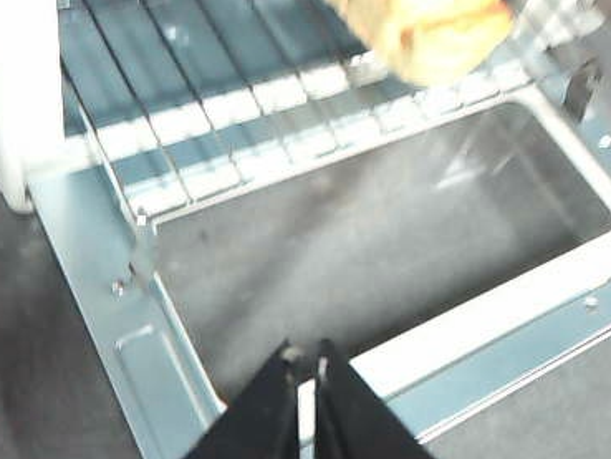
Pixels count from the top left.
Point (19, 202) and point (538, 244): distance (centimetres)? It's about 26.6 centimetres.
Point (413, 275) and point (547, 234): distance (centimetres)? It's about 8.9 centimetres.
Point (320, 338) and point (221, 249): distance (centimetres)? It's about 6.4 centimetres.
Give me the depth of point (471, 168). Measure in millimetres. The depth is 427 millimetres.
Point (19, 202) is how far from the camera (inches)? I'd say 12.5 inches.
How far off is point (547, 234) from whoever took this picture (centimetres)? I'd say 41.8 centimetres.
